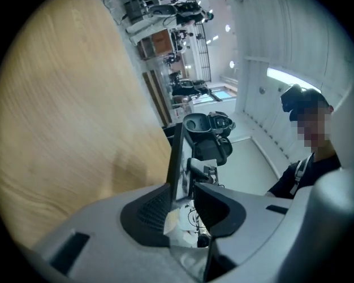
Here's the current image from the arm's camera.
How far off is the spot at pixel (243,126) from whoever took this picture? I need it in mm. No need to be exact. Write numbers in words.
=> Two thousand three hundred ninety-five millimetres.
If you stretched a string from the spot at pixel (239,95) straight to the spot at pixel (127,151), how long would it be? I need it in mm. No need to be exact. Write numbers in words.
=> Three thousand five hundred four millimetres.
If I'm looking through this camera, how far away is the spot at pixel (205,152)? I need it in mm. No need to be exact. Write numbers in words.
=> One thousand one hundred ten millimetres.
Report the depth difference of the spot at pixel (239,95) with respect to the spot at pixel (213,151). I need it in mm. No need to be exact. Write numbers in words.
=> One thousand three hundred nine millimetres.
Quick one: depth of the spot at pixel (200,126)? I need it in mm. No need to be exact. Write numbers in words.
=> One thousand two hundred seventy-five millimetres.
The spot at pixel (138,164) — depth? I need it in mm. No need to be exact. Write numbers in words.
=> Two hundred thirty-eight millimetres.
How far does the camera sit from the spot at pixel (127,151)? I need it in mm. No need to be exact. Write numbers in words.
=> Two hundred five millimetres.
